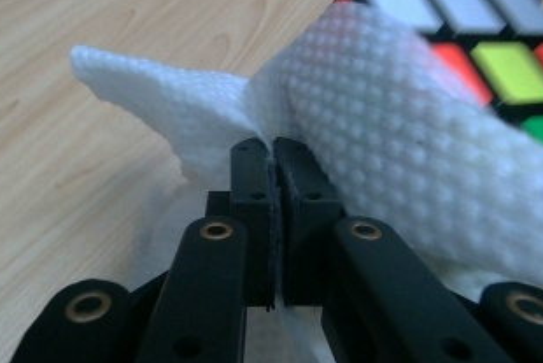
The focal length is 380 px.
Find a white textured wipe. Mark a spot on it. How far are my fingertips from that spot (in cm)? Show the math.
Where the fingertips would meet: pixel (265, 183), depth ≈ 11.4 cm
White textured wipe: pixel (489, 202), depth ≈ 5.6 cm
Ahead = object depth - fingertip depth = 5.6 - 11.4 = -5.8 cm
Right of the fingertips ≈ 2.8 cm
Down from the fingertips ≈ -0.1 cm
Distance = sqrt(ahead^2 + right^2 + down^2) = sqrt((-5.8)^2 + 2.8^2 + (-0.1)^2) = 6.4 cm
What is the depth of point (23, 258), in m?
0.166
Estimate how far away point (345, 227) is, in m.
0.070
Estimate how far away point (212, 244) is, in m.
0.067
